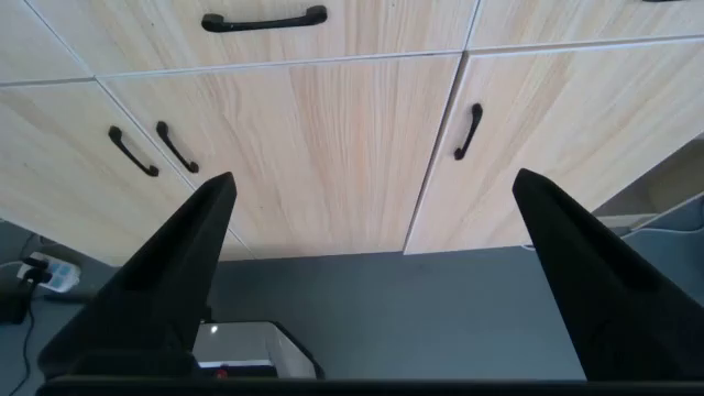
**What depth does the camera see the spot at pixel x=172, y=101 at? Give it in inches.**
Somewhere near 18.9 inches.

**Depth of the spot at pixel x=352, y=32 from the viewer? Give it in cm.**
About 40.6 centimetres.

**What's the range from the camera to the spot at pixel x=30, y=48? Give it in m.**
Approximately 0.395 metres.

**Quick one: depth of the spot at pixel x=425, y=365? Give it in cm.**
96.4 centimetres.

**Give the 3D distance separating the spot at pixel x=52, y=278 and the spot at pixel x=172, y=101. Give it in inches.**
36.4 inches or so.

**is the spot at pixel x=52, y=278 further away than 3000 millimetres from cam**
no

